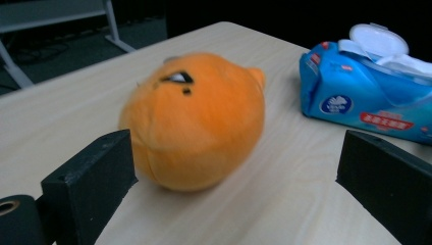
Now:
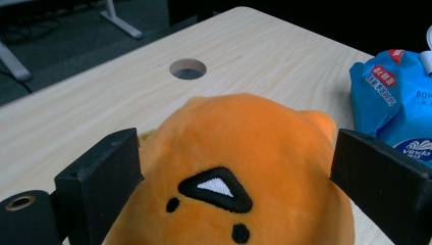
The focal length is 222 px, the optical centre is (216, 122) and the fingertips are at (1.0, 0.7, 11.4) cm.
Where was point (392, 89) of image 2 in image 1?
[318, 64]
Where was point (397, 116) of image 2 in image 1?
[319, 81]
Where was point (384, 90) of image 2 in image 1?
[315, 67]
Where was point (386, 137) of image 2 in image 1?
[315, 97]
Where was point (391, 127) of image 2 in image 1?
[317, 89]
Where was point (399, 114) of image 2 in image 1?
[320, 79]
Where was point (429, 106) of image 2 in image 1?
[338, 72]
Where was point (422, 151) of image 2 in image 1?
[339, 106]
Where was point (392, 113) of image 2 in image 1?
[316, 79]
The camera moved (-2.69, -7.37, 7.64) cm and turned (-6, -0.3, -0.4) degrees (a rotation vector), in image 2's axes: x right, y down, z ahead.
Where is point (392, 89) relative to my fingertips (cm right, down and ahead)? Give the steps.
In image 1: (318, 64)
Lens distortion: small
With the camera's turn undone = (318, 64) rotated by (6, 0.3, 0.4) degrees = (323, 39)
Parallax in x = 323 - 392 = -69 px
Pixels from centre = 323 - 216 = 107 px
Depth = (focal length * move right - pixels from centre * move ahead) / parallax = (222 * (-2.69) - 107 * 7.64) / (-69) = (-597.18 - 817.48) / (-69) = -1414.66 / (-69) = 20.5 cm
Right of the camera: about 16.5 cm
Down from the camera: about -3.1 cm
From the fingertips = (right, down, depth) - fingertips = (16.5, -3.1, 20.5) - (1.0, 0.7, 11.4) = (15.5, -3.8, 9.1) cm
Between the fingers? no
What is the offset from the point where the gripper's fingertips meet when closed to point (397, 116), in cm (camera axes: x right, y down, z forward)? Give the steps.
In image 1: (319, 81)
Lens distortion: small
With the camera's turn undone = (319, 81) rotated by (6, 0.3, 0.4) degrees = (323, 57)
Parallax in x = 323 - 397 = -74 px
Pixels from centre = 323 - 216 = 107 px
Depth = (focal length * move right - pixels from centre * move ahead) / parallax = (222 * (-2.69) - 107 * 7.64) / (-74) = (-597.18 - 817.48) / (-74) = -1414.66 / (-74) = 19.1 cm
Right of the camera: about 15.8 cm
Down from the camera: about -0.5 cm
From the fingertips = (right, down, depth) - fingertips = (15.8, -0.5, 19.1) - (1.0, 0.7, 11.4) = (14.8, -1.2, 7.7) cm
Between the fingers? no
